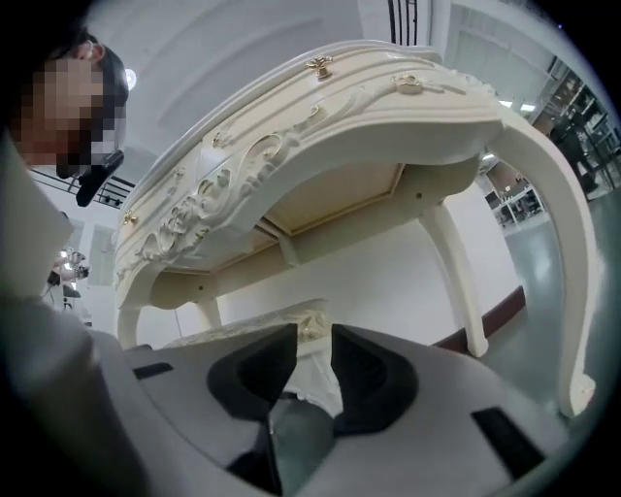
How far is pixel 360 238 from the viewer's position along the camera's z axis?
0.410 meters

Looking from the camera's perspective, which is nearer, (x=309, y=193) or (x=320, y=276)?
(x=309, y=193)

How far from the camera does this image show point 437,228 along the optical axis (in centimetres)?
34.2

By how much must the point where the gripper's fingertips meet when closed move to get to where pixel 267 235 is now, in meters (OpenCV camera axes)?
(-0.112, -0.099, 0.264)

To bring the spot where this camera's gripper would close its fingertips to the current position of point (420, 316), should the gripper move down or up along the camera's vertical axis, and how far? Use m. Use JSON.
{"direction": "down", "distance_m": 0.128}

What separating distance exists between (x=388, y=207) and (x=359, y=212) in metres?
0.089

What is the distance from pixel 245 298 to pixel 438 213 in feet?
2.285

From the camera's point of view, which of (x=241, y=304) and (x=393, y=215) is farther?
(x=241, y=304)

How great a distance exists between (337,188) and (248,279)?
0.409 metres

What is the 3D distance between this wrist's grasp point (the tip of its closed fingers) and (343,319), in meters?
0.340

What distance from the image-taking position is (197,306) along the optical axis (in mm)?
494

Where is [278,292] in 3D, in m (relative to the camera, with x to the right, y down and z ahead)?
(-0.112, 0.132, 0.465)

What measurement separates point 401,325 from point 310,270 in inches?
12.31

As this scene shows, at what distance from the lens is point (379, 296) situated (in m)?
0.382

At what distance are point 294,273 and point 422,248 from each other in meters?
0.396

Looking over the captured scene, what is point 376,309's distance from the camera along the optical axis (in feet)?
1.240

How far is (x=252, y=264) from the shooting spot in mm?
476

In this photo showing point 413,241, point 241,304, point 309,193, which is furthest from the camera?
point 241,304

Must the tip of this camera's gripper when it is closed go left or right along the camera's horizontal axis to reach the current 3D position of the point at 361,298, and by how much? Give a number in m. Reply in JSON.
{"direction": "right", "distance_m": 0.148}

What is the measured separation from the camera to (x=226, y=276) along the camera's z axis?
19.34 inches

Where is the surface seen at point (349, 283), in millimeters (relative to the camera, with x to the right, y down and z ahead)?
(109, 92, 414)

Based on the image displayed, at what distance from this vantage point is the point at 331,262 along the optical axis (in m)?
0.435

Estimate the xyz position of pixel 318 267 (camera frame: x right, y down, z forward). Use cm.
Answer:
(1.9, 4.5, 44.4)

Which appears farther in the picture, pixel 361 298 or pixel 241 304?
pixel 241 304

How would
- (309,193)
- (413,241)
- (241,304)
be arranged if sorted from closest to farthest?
(309,193) → (413,241) → (241,304)

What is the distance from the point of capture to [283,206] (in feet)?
0.946

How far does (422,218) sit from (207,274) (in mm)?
765
